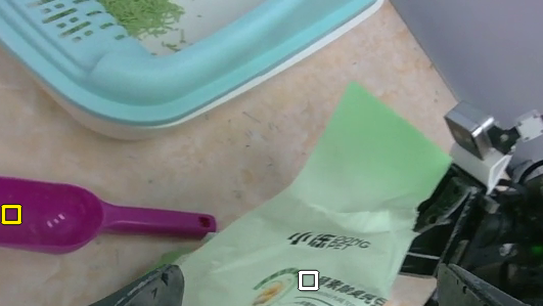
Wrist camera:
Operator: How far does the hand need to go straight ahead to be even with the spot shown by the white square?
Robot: approx. 7.9 centimeters
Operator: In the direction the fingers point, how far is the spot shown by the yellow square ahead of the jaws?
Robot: approx. 14.7 centimeters
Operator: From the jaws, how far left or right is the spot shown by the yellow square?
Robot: 23.8 centimeters left
